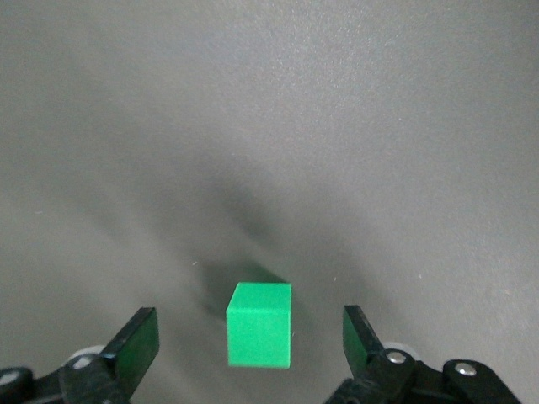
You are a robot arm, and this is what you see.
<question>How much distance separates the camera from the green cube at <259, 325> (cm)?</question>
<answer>Roughly 17.5 centimetres.</answer>
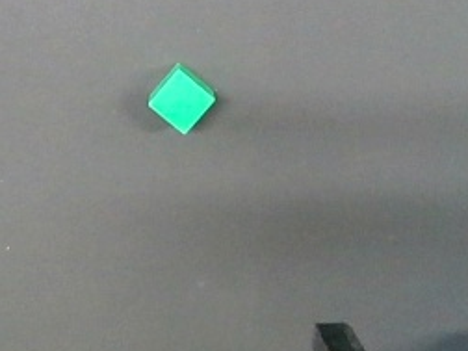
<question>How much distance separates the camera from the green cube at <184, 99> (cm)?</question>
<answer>Roughly 52.7 centimetres.</answer>
